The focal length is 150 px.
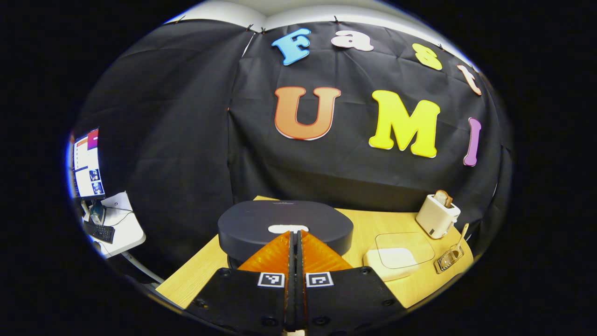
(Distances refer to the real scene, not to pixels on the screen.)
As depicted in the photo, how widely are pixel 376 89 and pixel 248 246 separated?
692 mm

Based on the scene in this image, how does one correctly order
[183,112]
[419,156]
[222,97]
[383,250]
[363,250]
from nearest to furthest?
[383,250] → [363,250] → [419,156] → [183,112] → [222,97]

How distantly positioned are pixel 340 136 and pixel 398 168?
0.29m

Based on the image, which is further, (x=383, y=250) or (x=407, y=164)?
(x=407, y=164)

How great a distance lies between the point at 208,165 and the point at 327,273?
0.79 m

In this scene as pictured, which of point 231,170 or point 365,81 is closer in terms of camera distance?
point 365,81

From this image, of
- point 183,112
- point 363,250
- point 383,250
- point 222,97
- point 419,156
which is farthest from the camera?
point 222,97

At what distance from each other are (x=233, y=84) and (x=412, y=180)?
1.07 metres

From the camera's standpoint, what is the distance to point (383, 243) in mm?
382

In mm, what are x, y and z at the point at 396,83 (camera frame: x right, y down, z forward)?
(421, -419, 419)

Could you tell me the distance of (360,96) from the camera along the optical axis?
1.675 feet

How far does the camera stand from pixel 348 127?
56.2 centimetres

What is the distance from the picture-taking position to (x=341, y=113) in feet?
1.83

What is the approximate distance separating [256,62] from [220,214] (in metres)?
1.06

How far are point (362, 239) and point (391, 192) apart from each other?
28.9cm

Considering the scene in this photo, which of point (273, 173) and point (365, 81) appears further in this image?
point (273, 173)

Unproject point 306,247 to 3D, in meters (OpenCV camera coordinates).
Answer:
(0.007, 0.071, 0.104)

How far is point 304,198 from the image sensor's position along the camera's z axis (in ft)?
2.29

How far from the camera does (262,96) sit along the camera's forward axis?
0.65 metres

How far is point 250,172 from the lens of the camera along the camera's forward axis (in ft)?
2.48

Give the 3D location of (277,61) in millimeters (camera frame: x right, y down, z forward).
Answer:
(-111, -673, 597)

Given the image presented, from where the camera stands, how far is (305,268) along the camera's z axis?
0.08 meters

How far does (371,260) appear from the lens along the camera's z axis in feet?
0.94
